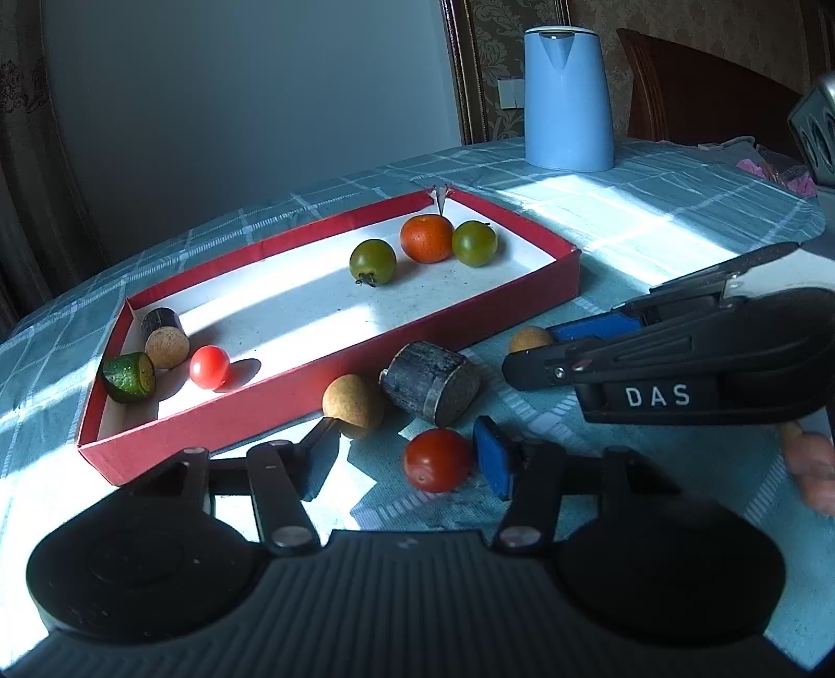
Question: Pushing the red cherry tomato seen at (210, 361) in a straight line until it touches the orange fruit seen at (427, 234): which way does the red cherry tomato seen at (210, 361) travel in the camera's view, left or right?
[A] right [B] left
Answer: [A]

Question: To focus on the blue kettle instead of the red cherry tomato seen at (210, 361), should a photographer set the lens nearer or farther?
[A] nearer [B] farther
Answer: [B]

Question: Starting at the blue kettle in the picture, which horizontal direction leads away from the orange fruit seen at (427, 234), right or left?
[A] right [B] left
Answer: [A]

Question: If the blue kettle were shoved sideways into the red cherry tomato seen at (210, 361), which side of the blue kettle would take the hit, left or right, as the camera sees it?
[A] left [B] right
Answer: [A]

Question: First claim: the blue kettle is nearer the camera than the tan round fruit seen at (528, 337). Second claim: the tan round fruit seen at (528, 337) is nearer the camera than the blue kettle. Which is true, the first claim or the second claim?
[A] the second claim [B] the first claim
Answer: [A]

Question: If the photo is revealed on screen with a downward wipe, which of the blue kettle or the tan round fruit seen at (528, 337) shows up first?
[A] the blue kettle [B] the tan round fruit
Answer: [A]

